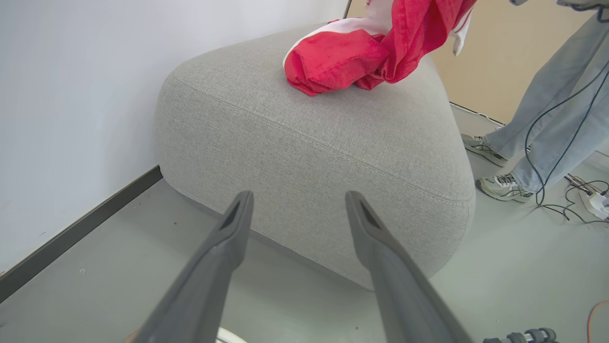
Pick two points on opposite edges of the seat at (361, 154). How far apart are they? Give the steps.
Real size ≈ 47.3 cm
Edge pixels: (181, 64), (474, 211)
Size in pixels = √((474 - 181)² + (211 - 64)²) = 328 px
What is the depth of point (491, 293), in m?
0.578
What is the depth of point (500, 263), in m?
0.656
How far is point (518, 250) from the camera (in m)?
0.715
